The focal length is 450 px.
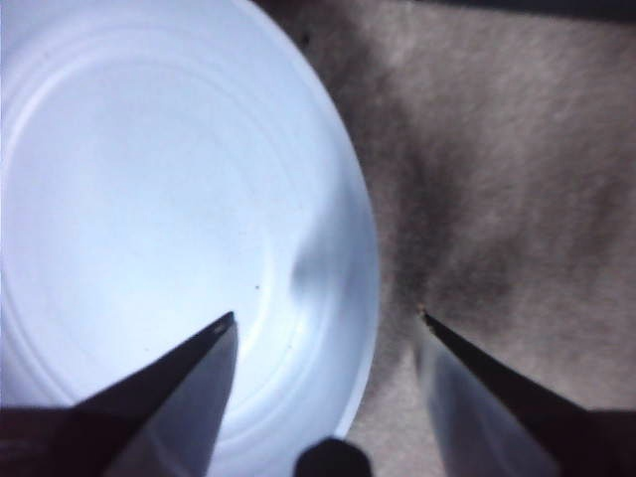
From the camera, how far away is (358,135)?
14.1 cm

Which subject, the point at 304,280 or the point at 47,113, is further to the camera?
the point at 47,113

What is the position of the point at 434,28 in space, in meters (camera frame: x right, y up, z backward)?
(0.031, 0.060, -0.130)

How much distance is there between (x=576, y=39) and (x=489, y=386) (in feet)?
0.307

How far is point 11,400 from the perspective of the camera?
0.670ft

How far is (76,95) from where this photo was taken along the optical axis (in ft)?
0.577

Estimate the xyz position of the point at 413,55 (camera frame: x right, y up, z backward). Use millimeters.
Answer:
(26, 54, -133)

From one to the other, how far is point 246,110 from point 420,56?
0.194 feet

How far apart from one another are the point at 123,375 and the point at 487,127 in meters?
0.166

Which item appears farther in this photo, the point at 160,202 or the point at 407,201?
the point at 160,202

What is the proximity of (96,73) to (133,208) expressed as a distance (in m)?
0.053

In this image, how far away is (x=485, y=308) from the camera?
0.440ft

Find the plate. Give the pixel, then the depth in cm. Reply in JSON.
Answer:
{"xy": [120, 179], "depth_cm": 17.3}

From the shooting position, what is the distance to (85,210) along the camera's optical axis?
18.1 centimetres

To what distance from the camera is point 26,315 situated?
0.200 meters

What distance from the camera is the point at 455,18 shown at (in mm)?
128

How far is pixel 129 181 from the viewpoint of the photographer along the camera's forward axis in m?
0.172

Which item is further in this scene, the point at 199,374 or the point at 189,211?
the point at 189,211
